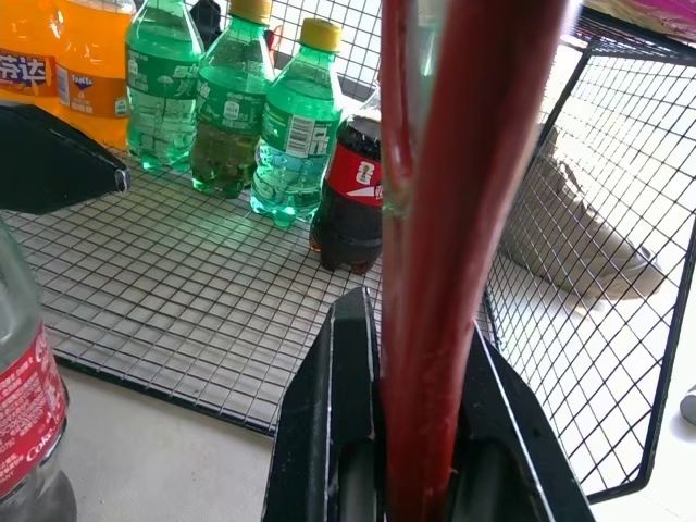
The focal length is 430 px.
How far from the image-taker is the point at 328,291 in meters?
0.312

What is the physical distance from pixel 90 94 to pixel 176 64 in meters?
0.078

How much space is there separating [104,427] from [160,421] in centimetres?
2.3

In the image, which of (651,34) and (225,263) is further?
(225,263)

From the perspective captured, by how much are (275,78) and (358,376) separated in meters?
0.291

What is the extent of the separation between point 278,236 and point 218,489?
0.208 m

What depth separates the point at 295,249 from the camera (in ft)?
1.127

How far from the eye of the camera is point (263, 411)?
21.5cm

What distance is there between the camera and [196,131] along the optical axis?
0.339 meters

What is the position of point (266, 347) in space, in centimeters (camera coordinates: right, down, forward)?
(-4.4, 5.1, 24.9)

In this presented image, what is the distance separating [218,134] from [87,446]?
0.233m

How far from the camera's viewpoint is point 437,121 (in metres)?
0.045

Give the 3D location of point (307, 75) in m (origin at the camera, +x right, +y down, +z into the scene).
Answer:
(-0.025, -0.131, 0.302)

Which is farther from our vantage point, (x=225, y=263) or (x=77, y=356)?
(x=225, y=263)

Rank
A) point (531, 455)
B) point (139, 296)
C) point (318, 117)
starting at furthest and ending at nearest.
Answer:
point (318, 117) > point (139, 296) > point (531, 455)

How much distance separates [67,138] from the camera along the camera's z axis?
125mm

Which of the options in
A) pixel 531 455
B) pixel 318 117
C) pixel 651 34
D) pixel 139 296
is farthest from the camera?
pixel 318 117

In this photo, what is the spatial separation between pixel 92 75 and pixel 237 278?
0.671 feet

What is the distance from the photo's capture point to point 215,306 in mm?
267

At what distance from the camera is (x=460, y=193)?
0.153 feet

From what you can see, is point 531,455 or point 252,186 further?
point 252,186

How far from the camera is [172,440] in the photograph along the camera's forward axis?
0.191 m

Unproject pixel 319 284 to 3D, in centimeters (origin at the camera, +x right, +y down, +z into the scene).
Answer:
(-1.7, 1.8, 31.6)
